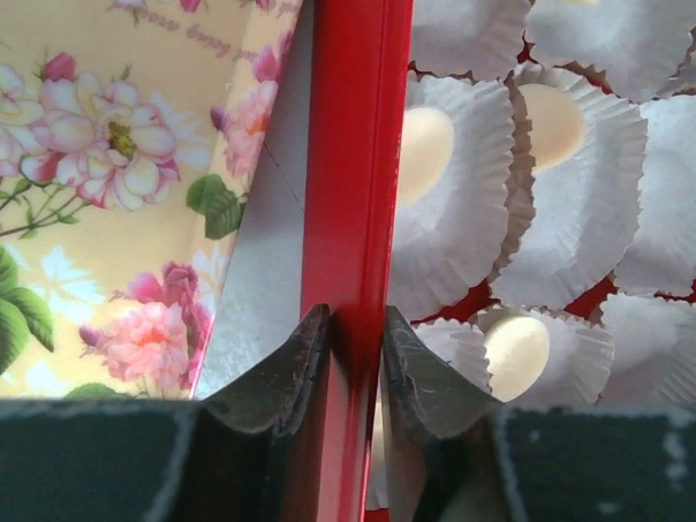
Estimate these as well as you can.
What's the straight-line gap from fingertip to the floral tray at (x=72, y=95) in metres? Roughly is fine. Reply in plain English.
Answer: roughly 0.10 meters
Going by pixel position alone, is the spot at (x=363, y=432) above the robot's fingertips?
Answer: no
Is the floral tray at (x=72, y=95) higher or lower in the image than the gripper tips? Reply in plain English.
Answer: In the image, the floral tray at (x=72, y=95) appears higher than the gripper tips.
